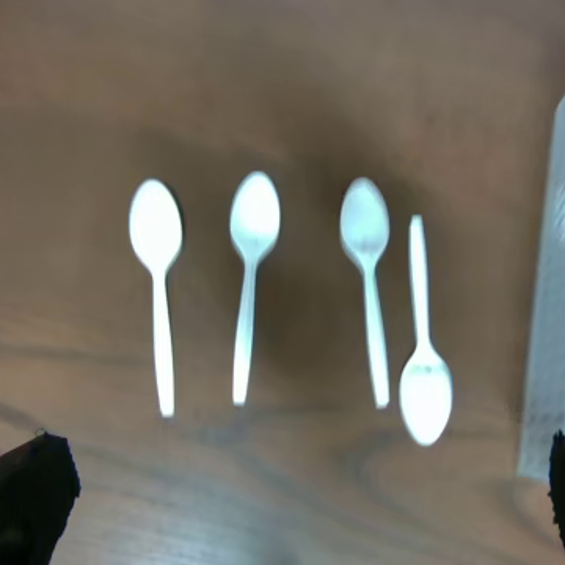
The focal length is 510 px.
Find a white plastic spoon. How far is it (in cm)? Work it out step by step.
Position in the image: (154, 217)
Edge pixels: (155, 181), (155, 379)
Size in the image = 379 - 181 = 198 px
Physical size ≈ 14.8 cm
Distance from the camera = focal length * physical size / size in the image = 510 * 14.8 / 198 = 38.1 cm
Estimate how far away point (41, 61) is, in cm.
42.2
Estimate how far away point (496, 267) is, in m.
0.401
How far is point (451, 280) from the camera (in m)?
0.395
